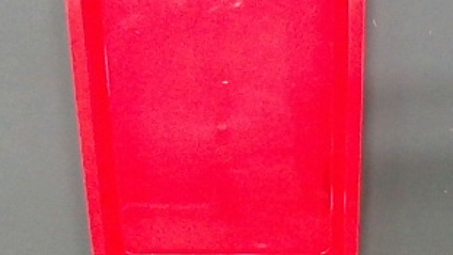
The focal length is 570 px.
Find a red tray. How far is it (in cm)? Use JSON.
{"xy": [216, 137], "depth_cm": 56.1}
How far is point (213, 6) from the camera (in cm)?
52.8
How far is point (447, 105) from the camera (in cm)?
55.2
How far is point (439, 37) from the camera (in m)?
0.535
